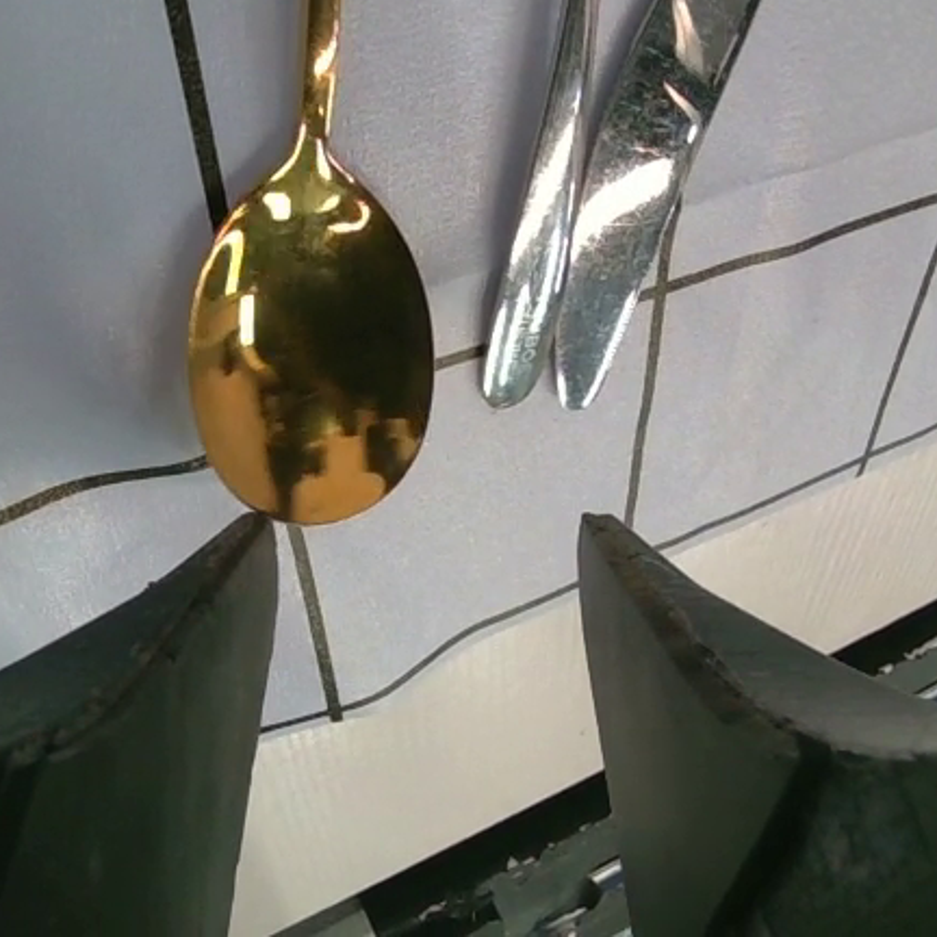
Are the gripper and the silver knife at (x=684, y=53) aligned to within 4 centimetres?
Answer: no
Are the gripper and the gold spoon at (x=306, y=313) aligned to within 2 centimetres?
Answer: no
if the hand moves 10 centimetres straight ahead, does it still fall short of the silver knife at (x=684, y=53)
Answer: no
